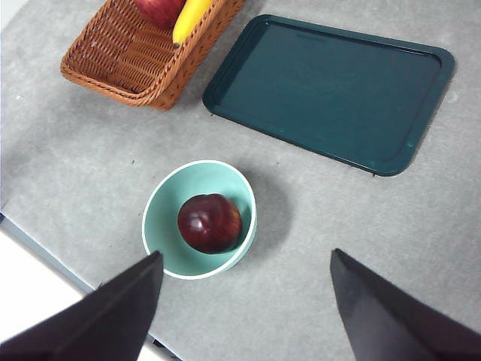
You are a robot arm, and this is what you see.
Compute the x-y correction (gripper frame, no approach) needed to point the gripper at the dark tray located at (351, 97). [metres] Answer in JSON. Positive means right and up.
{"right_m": 0.120, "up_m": 0.019}
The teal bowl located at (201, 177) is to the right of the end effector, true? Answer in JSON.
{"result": false}
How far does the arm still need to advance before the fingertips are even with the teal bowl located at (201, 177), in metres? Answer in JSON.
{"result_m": 0.259}
